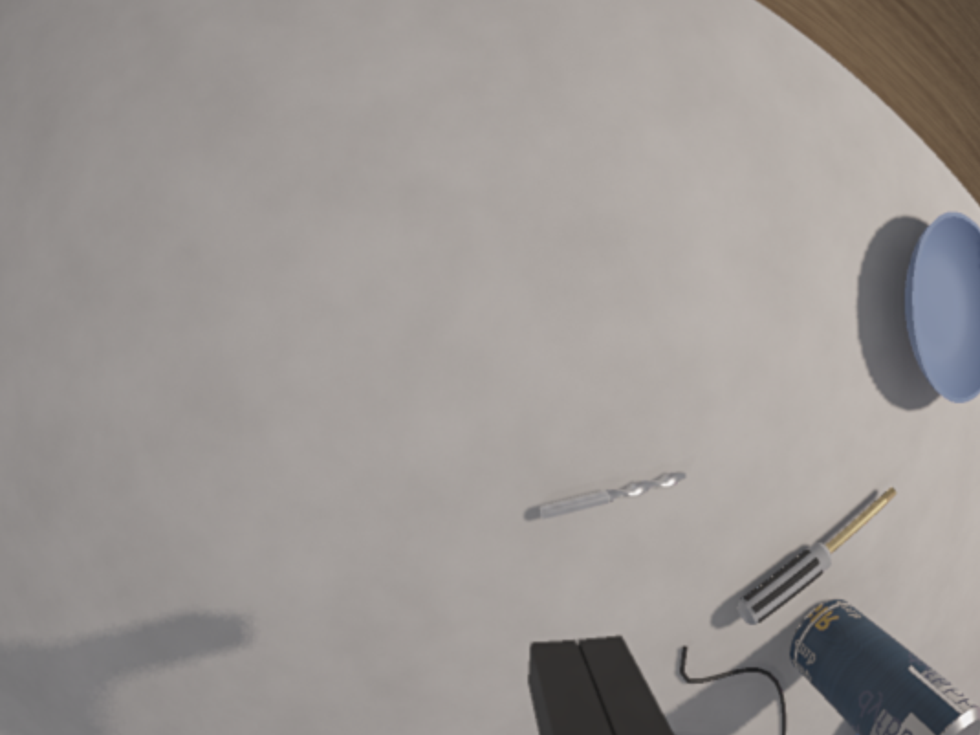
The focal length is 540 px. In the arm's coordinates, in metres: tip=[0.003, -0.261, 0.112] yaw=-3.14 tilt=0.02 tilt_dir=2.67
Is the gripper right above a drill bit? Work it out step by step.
Drill bit: pixel (607, 495)
Going straight down, the gripper lands at: (521, 526)
Error right in the picture: about 0.039 m
Error up in the picture: about 0.016 m
Picture right, in the arm's axes = (cos(yaw), sin(yaw)) = (cos(-3.14), sin(-3.14)) = (-1.000, -0.002)
Picture up, in the arm's axes = (-sin(yaw), cos(yaw)) = (0.002, -1.000)
Move = error right * picture right + error up * picture up = 0.039 * (-1.000, -0.002) + 0.016 * (0.002, -1.000) = (-0.039, -0.016) m
New position = tip + move = (0.003, -0.261) + (-0.039, -0.016) = (-0.036, -0.277) m
Length of the move = sqrt((-0.039)^2 + (-0.016)^2) = 0.042 m
Lined up (within 0.02 m)? 0.042 >= 0.02, so no
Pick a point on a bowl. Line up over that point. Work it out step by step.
Bowl: pixel (955, 307)
Going straight down, the gripper lands at: (521, 526)
Error right in the picture: about 0.289 m
Error up in the picture: about 0.120 m
Picture right, in the arm's axes = (cos(yaw), sin(yaw)) = (cos(-3.14), sin(-3.14)) = (-1.000, -0.002)
Picture up, in the arm's axes = (-sin(yaw), cos(yaw)) = (0.002, -1.000)
Move = error right * picture right + error up * picture up = 0.289 * (-1.000, -0.002) + 0.120 * (0.002, -1.000) = (-0.289, -0.121) m
New position = tip + move = (0.003, -0.261) + (-0.289, -0.121) = (-0.286, -0.382) m
Length of the move = sqrt((-0.289)^2 + (-0.121)^2) = 0.313 m
Lined up already (within 0.02 m)? 0.313 >= 0.02, so no
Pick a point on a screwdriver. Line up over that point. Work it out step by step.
Screwdriver: pixel (803, 569)
Going straight down, the gripper lands at: (521, 526)
Error right in the picture: about 0.159 m
Error up in the picture: about -0.031 m
Picture right, in the arm's axes = (cos(yaw), sin(yaw)) = (cos(-3.14), sin(-3.14)) = (-1.000, -0.002)
Picture up, in the arm's axes = (-sin(yaw), cos(yaw)) = (0.002, -1.000)
Move = error right * picture right + error up * picture up = 0.159 * (-1.000, -0.002) + (-0.031) * (0.002, -1.000) = (-0.159, 0.031) m
New position = tip + move = (0.003, -0.261) + (-0.159, 0.031) = (-0.156, -0.230) m
Length of the move = sqrt((-0.159)^2 + 0.031^2) = 0.162 m
Lined up already (within 0.02 m)? 0.162 >= 0.02, so no
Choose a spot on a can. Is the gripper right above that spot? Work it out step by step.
Can: pixel (883, 690)
Going straight down, the gripper lands at: (521, 526)
Error right in the picture: about 0.181 m
Error up in the picture: about -0.073 m
Picture right, in the arm's axes = (cos(yaw), sin(yaw)) = (cos(-3.14), sin(-3.14)) = (-1.000, -0.002)
Picture up, in the arm's axes = (-sin(yaw), cos(yaw)) = (0.002, -1.000)
Move = error right * picture right + error up * picture up = 0.181 * (-1.000, -0.002) + (-0.073) * (0.002, -1.000) = (-0.181, 0.073) m
New position = tip + move = (0.003, -0.261) + (-0.181, 0.073) = (-0.178, -0.188) m
Length of the move = sqrt((-0.181)^2 + 0.073^2) = 0.195 m
Lined up (within 0.02 m)? 0.195 >= 0.02, so no
